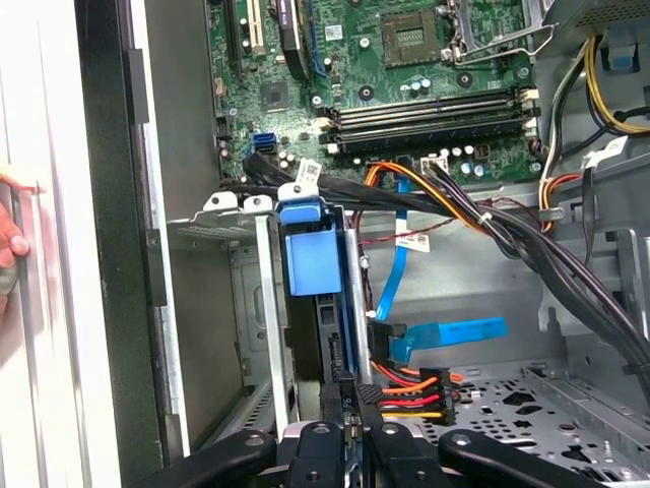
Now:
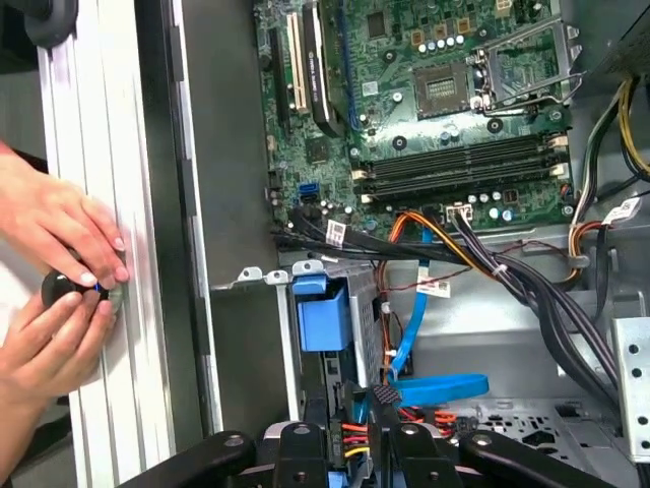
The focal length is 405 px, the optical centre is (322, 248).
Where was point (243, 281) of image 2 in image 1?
[211, 210]
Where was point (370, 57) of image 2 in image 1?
[333, 0]
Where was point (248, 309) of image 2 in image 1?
[197, 271]
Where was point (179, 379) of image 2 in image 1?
[122, 340]
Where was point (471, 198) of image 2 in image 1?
[444, 152]
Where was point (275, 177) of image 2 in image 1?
[225, 125]
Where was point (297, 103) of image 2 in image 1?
[252, 40]
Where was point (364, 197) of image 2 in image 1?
[331, 147]
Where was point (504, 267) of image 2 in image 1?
[489, 215]
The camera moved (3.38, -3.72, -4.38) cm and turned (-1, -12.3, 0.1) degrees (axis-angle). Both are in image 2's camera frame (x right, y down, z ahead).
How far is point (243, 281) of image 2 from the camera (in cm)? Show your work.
Match in image 1: (211, 210)
Lens distortion: small
With the camera's turn undone = (211, 210) rotated by (1, 12.3, -0.1) degrees = (300, 204)
Shift in y = 204 - 281 = -77 px
Pixels from centre = 204 - 248 = -44 px
Depth = (focal length · move down - pixels from centre · move ahead) / shift = (405 · (-3.72) - (-44) · (-4.38)) / (-77) = (-1506.6 - 192.72) / (-77) = -1699.32 / (-77) = 22.1 cm
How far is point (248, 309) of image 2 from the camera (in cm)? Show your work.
Match in image 1: (197, 271)
Lens distortion: small
With the camera's turn undone = (197, 271) rotated by (1, 12.3, -0.1) degrees = (288, 263)
Shift in y = 263 - 309 = -46 px
Pixels from centre = 263 - 248 = 15 px
Depth = (focal length · move down - pixels from centre · move ahead) / shift = (405 · (-3.72) - 15 · (-4.38)) / (-46) = (-1506.6 - (-65.7)) / (-46) = -1440.9 / (-46) = 31.3 cm
